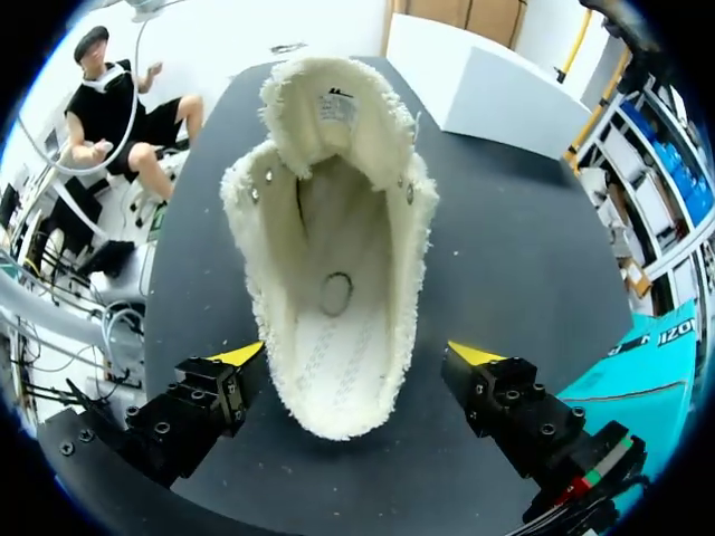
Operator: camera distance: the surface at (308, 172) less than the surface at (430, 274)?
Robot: yes
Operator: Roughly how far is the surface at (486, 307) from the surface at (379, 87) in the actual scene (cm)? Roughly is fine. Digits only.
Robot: 18
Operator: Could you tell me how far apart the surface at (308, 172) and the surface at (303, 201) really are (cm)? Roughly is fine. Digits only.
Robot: 6
